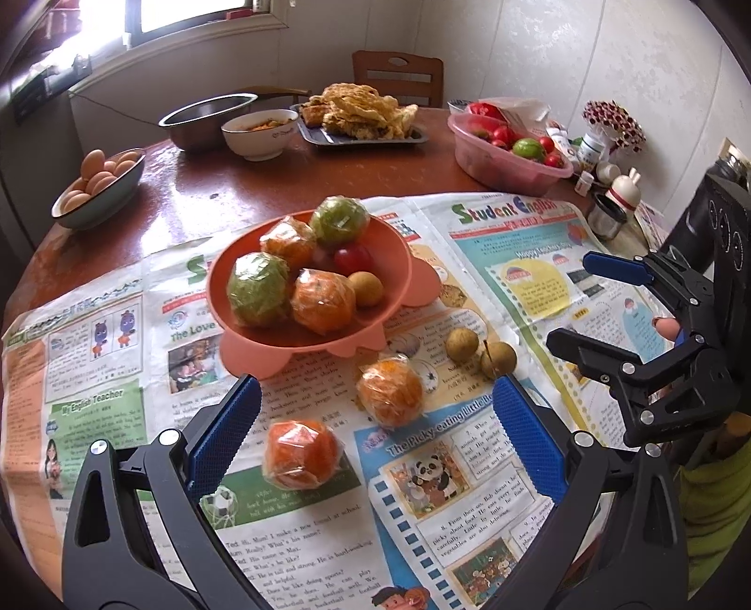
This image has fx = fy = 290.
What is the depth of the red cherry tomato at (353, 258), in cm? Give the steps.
Actual size ≈ 2.8 cm
Endpoints: (334, 263), (370, 254)
Size in the image = sqrt((370 - 334)^2 + (263 - 254)^2) = 37 px
Depth = focal length * actual size / size in the image = 290 * 2.8 / 37 = 21.9 cm
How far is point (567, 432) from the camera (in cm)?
6.9
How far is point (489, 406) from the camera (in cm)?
17.8
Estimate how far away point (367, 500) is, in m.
0.14
